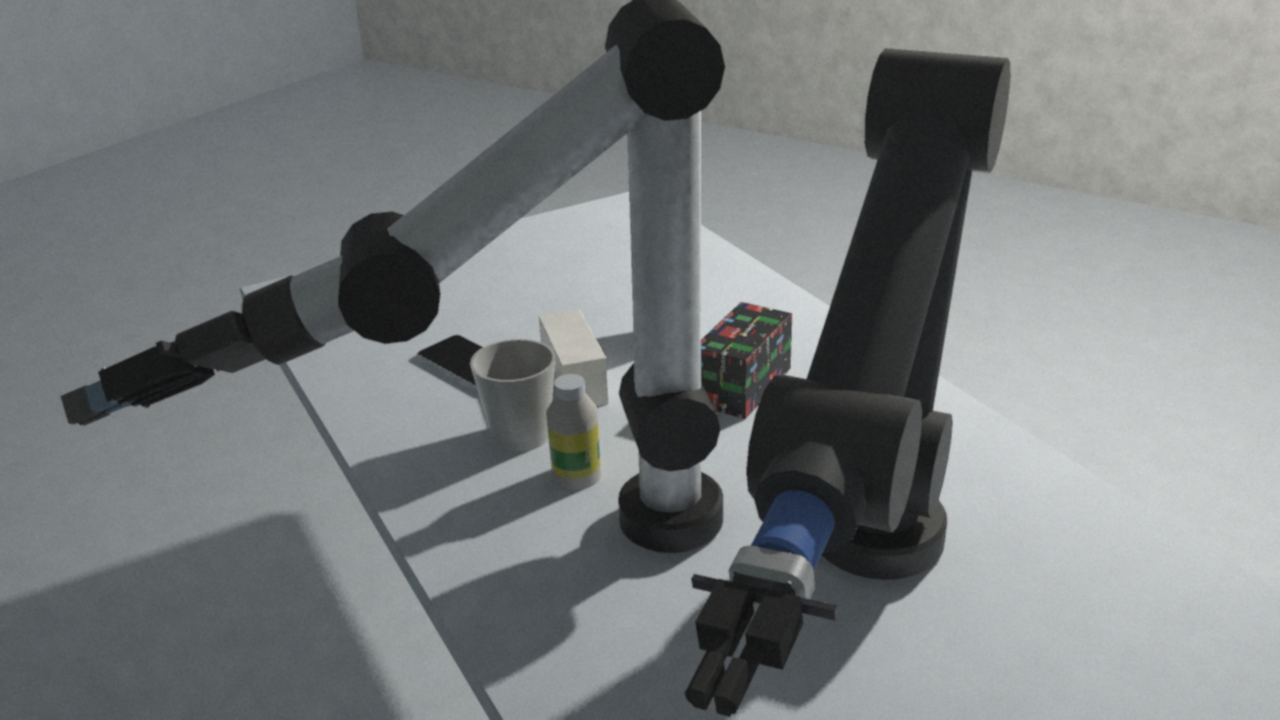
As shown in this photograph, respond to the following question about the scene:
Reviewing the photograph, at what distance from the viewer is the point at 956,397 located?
1323 millimetres

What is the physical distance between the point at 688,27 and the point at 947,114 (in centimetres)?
23.6

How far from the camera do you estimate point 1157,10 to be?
10.393ft

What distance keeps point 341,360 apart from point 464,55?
350.8 cm

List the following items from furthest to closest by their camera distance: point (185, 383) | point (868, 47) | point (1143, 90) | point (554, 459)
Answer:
point (868, 47) → point (1143, 90) → point (554, 459) → point (185, 383)

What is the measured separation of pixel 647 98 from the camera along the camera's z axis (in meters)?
0.89

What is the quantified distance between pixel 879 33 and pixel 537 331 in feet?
8.31

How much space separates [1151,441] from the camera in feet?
7.81

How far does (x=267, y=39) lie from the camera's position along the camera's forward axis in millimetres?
4636

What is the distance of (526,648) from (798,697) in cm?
23.5

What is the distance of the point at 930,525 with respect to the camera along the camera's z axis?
107.3cm

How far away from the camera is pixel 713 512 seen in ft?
3.63

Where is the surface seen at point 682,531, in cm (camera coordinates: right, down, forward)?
(4.0, 16.0, 109.0)

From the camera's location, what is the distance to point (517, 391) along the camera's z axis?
1.21 metres

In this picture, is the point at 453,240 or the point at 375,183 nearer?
the point at 453,240

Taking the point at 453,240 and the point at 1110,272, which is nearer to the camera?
the point at 453,240

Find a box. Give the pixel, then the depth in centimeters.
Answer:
[576, 351], 132.1 centimeters

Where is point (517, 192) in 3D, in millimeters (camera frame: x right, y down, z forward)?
(-94, -129, 901)
